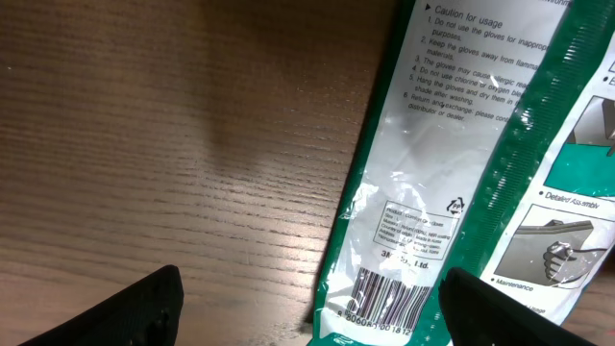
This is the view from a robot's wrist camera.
Q1. In the gripper's own coordinates, how far up or down is the barcode at (387, 303) from its approach axis? [mm] Use signs: + is down.
A1. 52

Q2. Tool tip moves 80 mm along its heading. Still short of the barcode at (387, 303) afterwards? (yes/no)
A2. No.

Q3. Say whether the arm needs to shift left or right to align with the barcode at (387, 303).
A3. right

